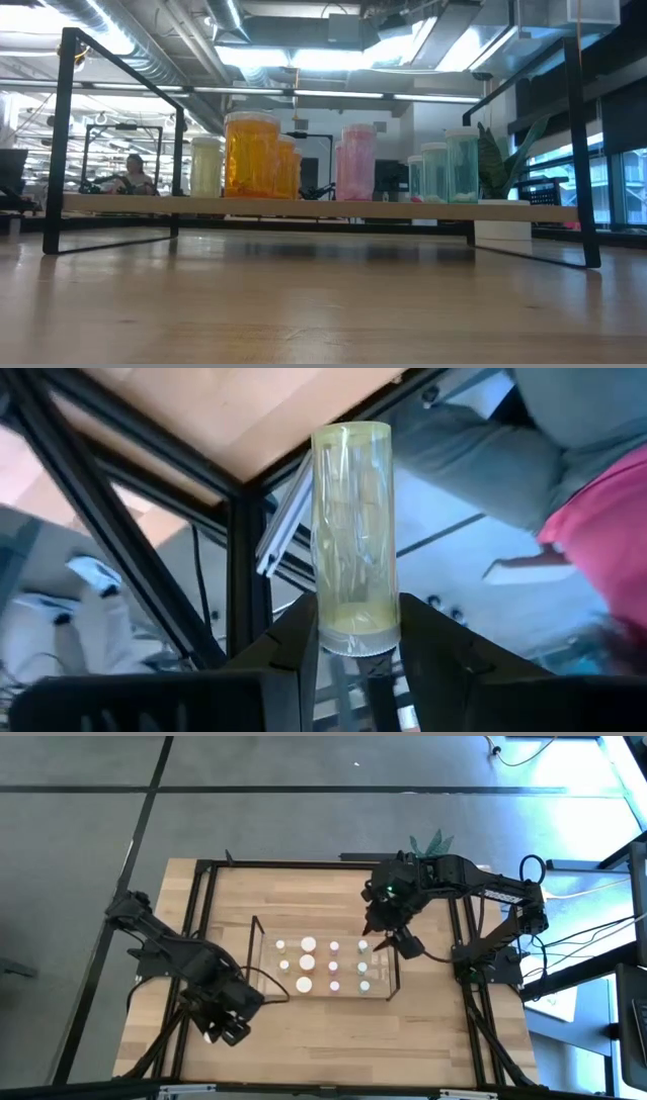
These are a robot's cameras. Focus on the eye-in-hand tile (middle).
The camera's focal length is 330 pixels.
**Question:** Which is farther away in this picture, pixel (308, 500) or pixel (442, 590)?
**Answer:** pixel (442, 590)

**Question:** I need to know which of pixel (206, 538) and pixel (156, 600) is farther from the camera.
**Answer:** pixel (206, 538)

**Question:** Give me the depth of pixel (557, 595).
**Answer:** 293.2 cm

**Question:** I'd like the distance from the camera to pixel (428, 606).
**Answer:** 9.1 cm

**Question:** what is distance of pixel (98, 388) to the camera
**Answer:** 24.9 cm

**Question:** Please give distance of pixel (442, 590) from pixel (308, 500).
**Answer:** 250.3 cm

